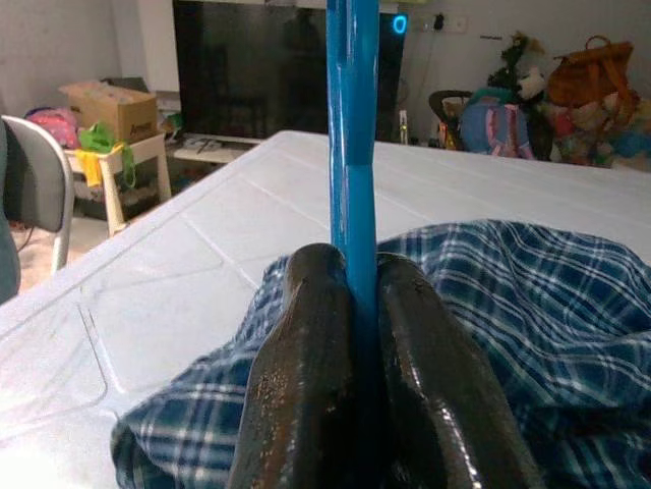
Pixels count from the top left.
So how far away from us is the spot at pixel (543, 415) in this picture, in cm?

The camera is 14.3 cm from the spot at pixel (543, 415).

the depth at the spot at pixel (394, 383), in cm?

Around 6.2 cm.

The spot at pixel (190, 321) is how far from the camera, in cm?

It's about 29.1 cm away.

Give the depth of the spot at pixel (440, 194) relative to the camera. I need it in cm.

About 57.9 cm.

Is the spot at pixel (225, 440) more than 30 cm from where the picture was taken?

No

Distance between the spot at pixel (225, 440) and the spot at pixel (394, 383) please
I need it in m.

I'd say 0.115 m.

